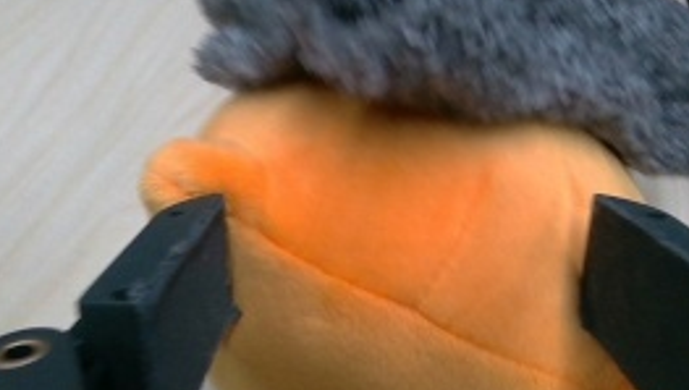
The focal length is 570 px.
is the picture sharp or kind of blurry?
kind of blurry
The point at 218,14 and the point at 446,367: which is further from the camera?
The point at 218,14
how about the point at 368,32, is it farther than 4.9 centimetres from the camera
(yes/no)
Yes
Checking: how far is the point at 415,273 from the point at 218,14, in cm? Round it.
8 centimetres
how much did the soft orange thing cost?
i can't tell its price from a photo.
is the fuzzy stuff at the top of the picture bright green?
no, it's grey
